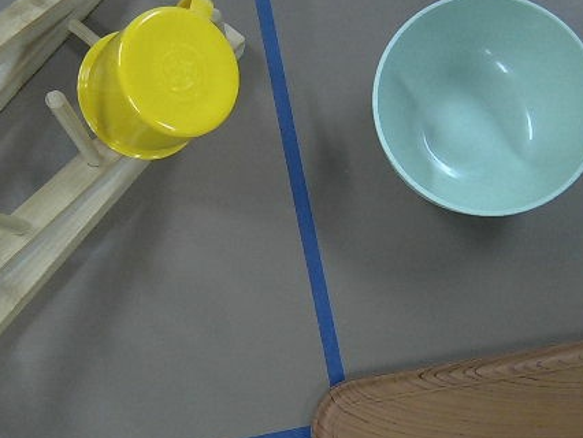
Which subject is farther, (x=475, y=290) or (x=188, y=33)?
(x=475, y=290)

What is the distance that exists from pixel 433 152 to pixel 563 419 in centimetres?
18.7

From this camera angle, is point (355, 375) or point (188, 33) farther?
point (355, 375)

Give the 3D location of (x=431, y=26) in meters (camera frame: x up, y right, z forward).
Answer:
(0.117, 0.086, 0.394)

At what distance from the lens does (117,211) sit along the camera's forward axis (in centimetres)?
42.5

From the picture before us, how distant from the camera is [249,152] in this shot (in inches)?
16.96

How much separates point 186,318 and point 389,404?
0.140 meters

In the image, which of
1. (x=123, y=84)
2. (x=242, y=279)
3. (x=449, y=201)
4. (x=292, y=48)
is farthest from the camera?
(x=292, y=48)

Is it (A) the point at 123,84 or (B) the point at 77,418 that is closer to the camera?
(A) the point at 123,84

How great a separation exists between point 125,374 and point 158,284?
0.061 m

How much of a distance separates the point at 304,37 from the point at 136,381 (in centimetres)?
25.6

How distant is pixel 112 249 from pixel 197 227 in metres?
0.058

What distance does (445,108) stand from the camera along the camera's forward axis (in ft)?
1.395

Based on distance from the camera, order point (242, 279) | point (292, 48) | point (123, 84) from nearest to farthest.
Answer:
point (123, 84) < point (242, 279) < point (292, 48)

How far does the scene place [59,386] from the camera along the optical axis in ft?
1.329

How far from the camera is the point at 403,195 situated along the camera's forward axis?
1.391 feet

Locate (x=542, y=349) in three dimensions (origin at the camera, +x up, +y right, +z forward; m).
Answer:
(-0.083, 0.160, 0.400)

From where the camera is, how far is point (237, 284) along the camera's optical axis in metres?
0.415

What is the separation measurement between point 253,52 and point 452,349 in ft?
0.785

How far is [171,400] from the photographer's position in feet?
1.320

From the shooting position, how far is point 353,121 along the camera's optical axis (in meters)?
0.433

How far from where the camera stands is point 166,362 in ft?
1.335

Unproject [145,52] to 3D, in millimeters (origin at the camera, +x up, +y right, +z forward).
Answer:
(82, -72, 322)
